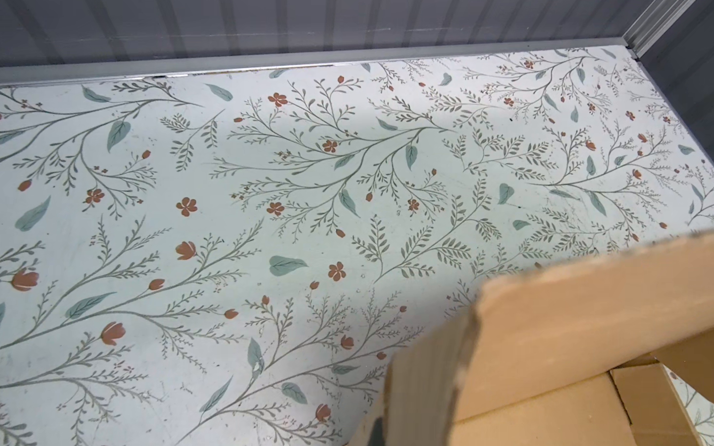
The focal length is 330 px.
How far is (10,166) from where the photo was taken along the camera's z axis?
0.30 meters

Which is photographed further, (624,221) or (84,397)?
(624,221)

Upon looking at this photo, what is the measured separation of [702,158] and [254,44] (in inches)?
26.03

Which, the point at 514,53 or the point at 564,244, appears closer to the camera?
the point at 564,244

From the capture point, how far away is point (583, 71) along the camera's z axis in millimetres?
503

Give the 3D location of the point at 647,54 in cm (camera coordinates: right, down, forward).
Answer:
(55.5, -30.0, 59.8)

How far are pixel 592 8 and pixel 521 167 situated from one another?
343 mm

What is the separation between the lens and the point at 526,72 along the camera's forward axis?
1.562 ft

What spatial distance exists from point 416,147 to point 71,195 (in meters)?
0.32

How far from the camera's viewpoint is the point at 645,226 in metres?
0.39

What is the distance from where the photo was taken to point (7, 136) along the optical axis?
31.6 centimetres

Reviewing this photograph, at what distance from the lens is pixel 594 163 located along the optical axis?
42.0cm

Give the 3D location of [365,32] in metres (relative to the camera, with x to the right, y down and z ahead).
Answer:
(0.014, -0.231, 0.450)

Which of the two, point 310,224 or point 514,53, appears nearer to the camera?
point 310,224

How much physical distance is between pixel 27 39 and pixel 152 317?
290mm

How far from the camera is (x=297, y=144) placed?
0.36m

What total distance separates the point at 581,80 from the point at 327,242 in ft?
1.54

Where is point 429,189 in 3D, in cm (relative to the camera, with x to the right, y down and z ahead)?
(8.2, -3.3, 36.1)

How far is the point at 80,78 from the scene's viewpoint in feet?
1.16

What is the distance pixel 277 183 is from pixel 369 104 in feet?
0.48

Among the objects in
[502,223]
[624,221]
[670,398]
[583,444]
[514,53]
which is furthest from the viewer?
[514,53]

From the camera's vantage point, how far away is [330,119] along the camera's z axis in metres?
0.38

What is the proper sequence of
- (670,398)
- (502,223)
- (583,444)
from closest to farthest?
(670,398)
(583,444)
(502,223)
